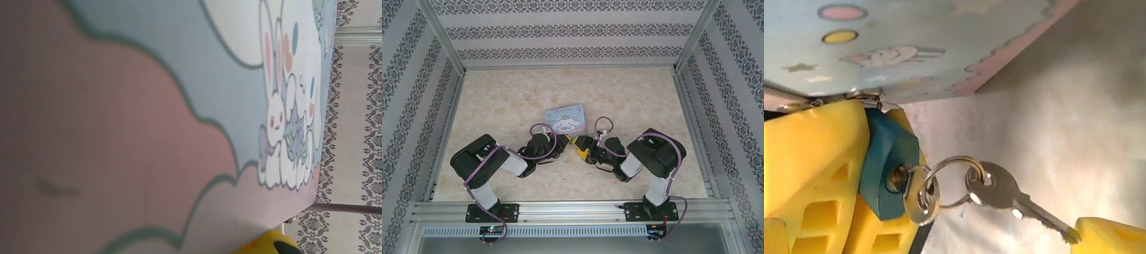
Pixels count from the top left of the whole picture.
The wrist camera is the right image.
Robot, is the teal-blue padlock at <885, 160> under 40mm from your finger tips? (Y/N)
Y
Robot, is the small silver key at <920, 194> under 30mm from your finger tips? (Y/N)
Y
